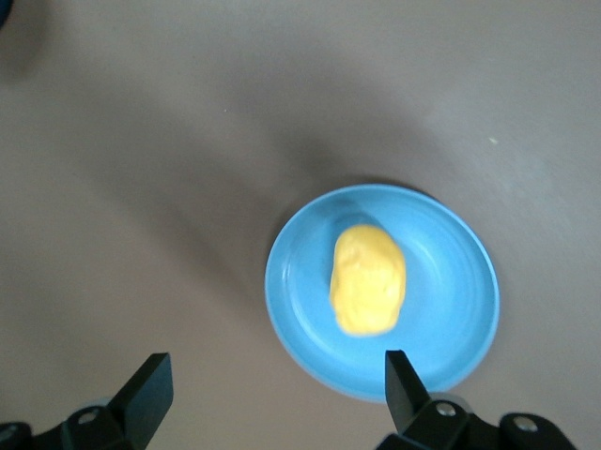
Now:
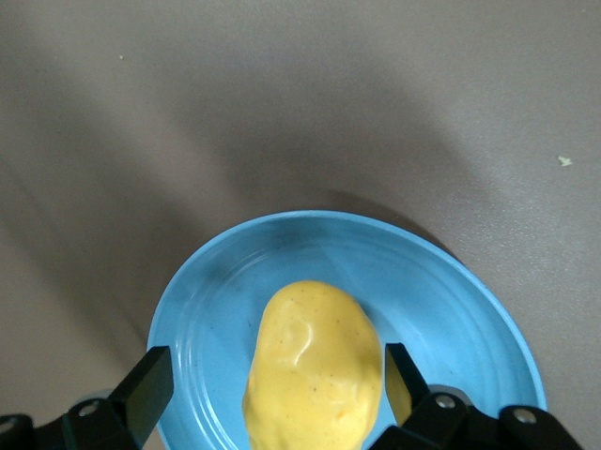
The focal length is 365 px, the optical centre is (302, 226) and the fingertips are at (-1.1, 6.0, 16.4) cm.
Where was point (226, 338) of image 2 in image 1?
[309, 271]
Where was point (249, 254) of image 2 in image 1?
[319, 217]
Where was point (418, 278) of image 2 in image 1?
[420, 218]
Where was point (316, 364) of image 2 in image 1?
[369, 265]
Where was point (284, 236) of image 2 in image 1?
[339, 204]
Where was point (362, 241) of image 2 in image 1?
[385, 200]
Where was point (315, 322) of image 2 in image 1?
[365, 245]
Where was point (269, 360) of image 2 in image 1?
[344, 266]
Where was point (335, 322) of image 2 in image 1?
[376, 244]
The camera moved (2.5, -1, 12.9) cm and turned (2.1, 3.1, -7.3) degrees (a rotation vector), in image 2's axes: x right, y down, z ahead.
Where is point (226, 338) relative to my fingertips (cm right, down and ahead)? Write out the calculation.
Same point in image 1: (309, 271)
Lens distortion: small
Without the rotation = (309, 271) rotated by (-2.1, -3.1, 7.3) degrees = (283, 284)
Parallax in x = 283 − 226 = 57 px
Pixels from centre = 283 − 302 = -19 px
Depth = (focal length × move right − pixels from centre × move ahead) ÷ parallax = (365 × 2.5 − (-19) × 12.9) ÷ 57 = (912.5 − (-245.1)) ÷ 57 = 1157.6 ÷ 57 = 20.3 cm
Right of the camera = (x − centre x) × depth ÷ focal length = (226 − 302) × 20.3 ÷ 365 = -4.2 cm
Down from the camera = (y − centre y) × depth ÷ focal length = (338 − 226) × 20.3 ÷ 365 = 6.2 cm
Offset = (right, down, depth) − fingertips = (-4.2, 6.2, 20.3) − (-1.1, 6.0, 16.4) = (-3.1, 0.2, 3.9) cm
Would the fingertips close on that exact spot? no
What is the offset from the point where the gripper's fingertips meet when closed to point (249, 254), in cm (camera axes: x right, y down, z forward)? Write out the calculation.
Same point in image 1: (319, 217)
Lens distortion: small
Without the rotation = (319, 217) rotated by (-2.1, -3.1, 7.3) degrees = (299, 231)
Parallax in x = 299 − 249 = 50 px
Pixels from centre = 299 − 302 = -3 px
Depth = (focal length × move right − pixels from centre × move ahead) ÷ parallax = (365 × 2.5 − (-3) × 12.9) ÷ 50 = (912.5 − (-38.7)) ÷ 50 = 951.2 ÷ 50 = 19.0 cm
Right of the camera = (x − centre x) × depth ÷ focal length = (249 − 302) × 19.0 ÷ 365 = -2.8 cm
Down from the camera = (y − centre y) × depth ÷ focal length = (254 − 226) × 19.0 ÷ 365 = 1.5 cm
Offset = (right, down, depth) − fingertips = (-2.8, 1.5, 19.0) − (-1.1, 6.0, 16.4) = (-1.7, -4.5, 2.6) cm
Would the fingertips close on that exact spot? no
